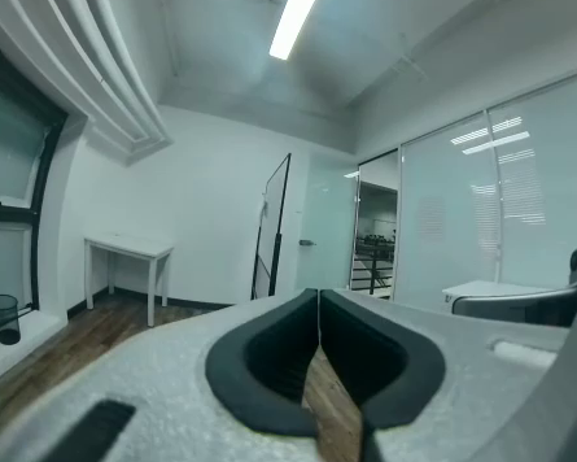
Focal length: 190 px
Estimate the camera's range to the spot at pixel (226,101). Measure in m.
2.442 metres
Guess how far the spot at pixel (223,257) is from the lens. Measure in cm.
252.6 centimetres
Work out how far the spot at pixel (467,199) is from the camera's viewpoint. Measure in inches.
52.4 inches
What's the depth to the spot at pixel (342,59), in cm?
189.3 centimetres
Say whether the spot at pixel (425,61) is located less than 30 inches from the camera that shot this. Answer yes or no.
no
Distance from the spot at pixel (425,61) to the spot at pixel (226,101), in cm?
286.4 centimetres
